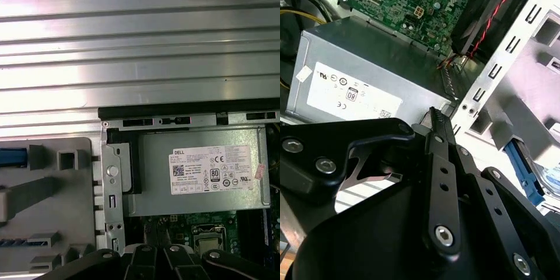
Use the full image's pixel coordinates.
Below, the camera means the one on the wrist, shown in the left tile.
<question>Please determine whether the spot at (118, 176) is closer to the camera than the spot at (82, 13).</question>
<answer>yes</answer>
<question>Estimate the real-world distance between the spot at (55, 230) and the spot at (82, 13). (in cm)</question>
<answer>35.4 cm</answer>
<question>How distant is the spot at (3, 237) from the spot at (118, 176) in cm?</question>
<answer>28.0 cm</answer>
